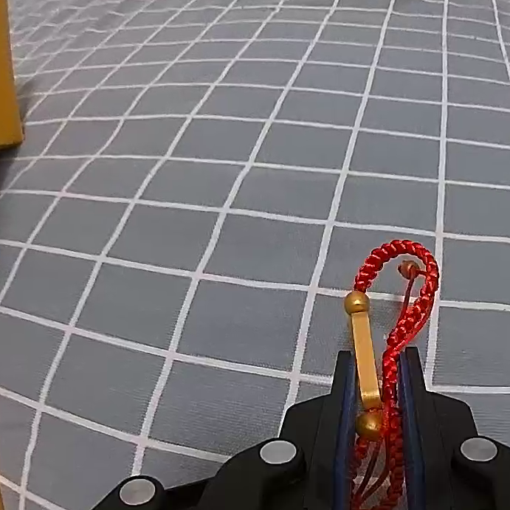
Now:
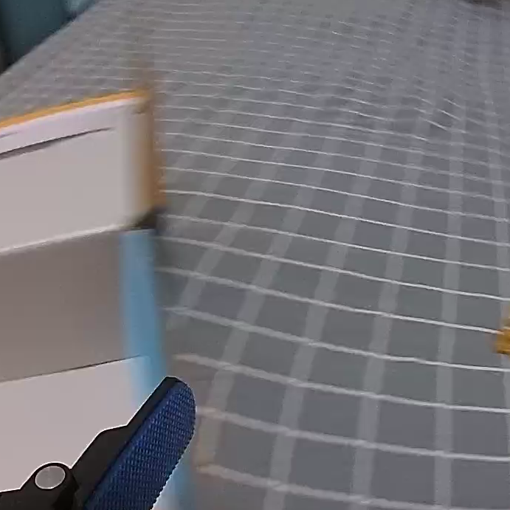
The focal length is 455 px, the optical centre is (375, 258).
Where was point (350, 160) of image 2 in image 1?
[286, 44]
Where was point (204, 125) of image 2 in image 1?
[99, 34]
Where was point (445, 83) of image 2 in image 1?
out of view
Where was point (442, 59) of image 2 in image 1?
out of view
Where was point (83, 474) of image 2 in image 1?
on the gripper
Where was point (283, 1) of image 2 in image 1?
out of view
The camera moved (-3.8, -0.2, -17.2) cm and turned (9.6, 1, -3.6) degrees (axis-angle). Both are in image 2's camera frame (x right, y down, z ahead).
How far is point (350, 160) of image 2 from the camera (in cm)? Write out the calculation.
Same point in image 1: (286, 44)
Lens distortion: too large to triangulate
Depth by eye ≈ 50.9 cm
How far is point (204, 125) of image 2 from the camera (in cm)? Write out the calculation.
Same point in image 1: (99, 34)
Lens distortion: too large to triangulate
Depth by eye ≈ 53.3 cm
